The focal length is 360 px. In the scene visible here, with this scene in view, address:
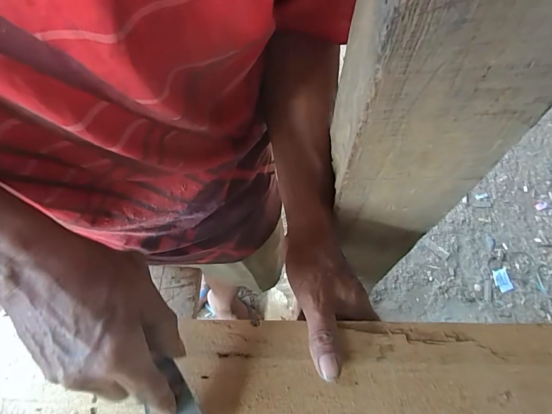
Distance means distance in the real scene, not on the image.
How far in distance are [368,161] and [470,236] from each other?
45.76 inches

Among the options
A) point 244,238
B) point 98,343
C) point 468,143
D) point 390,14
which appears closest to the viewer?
point 390,14

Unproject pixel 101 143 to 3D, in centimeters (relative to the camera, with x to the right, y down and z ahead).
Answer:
(-11.6, -4.3, 23.7)

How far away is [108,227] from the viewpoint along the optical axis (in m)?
0.328

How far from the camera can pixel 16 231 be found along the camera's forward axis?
220mm

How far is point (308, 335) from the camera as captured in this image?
0.328m

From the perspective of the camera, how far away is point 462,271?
1.214m

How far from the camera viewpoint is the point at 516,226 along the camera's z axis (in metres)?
1.266

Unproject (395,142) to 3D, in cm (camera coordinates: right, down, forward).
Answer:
(8.3, -4.6, 24.7)

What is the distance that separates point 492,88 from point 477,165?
8.8 cm

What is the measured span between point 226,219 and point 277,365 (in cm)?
17.6

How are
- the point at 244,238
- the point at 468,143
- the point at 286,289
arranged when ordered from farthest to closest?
the point at 286,289
the point at 244,238
the point at 468,143

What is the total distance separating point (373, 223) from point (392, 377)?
0.138 m

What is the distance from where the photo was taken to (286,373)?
1.047 ft

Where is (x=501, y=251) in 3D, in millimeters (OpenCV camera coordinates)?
(771, 148, 1233)

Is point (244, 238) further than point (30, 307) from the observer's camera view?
Yes

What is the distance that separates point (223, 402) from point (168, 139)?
0.223 m

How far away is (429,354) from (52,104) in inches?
13.69

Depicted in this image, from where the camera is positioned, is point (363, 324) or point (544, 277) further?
point (544, 277)

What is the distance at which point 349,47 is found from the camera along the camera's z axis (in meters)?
0.254

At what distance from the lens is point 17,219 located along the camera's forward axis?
222 mm

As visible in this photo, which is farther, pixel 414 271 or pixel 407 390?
pixel 414 271

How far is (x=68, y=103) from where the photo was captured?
0.207m
